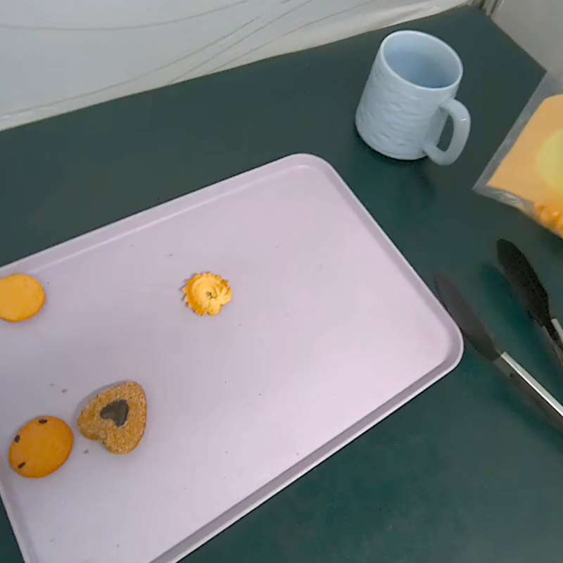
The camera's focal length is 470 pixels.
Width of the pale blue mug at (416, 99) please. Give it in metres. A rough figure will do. 0.12 m.
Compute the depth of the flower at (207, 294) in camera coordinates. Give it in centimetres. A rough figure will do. 42 cm.
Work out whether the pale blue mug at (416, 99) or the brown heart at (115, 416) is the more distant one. The pale blue mug.
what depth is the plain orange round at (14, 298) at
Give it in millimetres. 392 mm.
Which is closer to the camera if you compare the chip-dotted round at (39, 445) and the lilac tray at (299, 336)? The chip-dotted round.
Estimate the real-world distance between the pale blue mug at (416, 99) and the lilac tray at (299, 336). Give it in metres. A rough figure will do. 0.26 m.
